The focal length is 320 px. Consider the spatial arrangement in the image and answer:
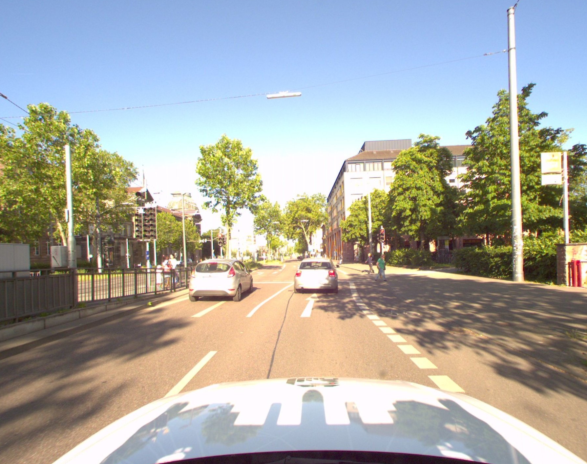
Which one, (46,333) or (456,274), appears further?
(456,274)

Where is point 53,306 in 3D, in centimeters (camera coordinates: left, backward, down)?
(504, -685, 157)

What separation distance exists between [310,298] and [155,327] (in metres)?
5.64

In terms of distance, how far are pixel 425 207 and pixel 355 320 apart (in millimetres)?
22148

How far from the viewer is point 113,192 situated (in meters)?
43.6

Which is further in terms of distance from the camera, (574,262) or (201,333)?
(574,262)

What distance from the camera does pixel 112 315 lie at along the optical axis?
7.91 m

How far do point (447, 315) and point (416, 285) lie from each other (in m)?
7.10

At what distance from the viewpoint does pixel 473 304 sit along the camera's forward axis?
8626 mm

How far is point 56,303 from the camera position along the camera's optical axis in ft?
22.8

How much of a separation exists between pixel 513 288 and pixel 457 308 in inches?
191

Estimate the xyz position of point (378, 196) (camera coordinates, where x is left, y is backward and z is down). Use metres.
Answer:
(-11.84, -44.04, -4.73)

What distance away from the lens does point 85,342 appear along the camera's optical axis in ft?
19.0

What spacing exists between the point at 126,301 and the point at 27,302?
3258 millimetres

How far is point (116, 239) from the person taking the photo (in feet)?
229

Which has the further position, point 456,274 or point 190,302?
point 456,274

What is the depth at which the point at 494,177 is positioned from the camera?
16.7 m

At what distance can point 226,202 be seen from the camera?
29.3m

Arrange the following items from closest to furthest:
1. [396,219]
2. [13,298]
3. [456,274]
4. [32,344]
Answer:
1. [32,344]
2. [13,298]
3. [456,274]
4. [396,219]

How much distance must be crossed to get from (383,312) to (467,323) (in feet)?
7.04

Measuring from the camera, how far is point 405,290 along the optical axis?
12.6 m

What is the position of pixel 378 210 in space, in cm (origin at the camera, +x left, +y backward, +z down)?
(-1182, -4362, -288)

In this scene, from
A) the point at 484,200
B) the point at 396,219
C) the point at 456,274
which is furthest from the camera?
the point at 396,219
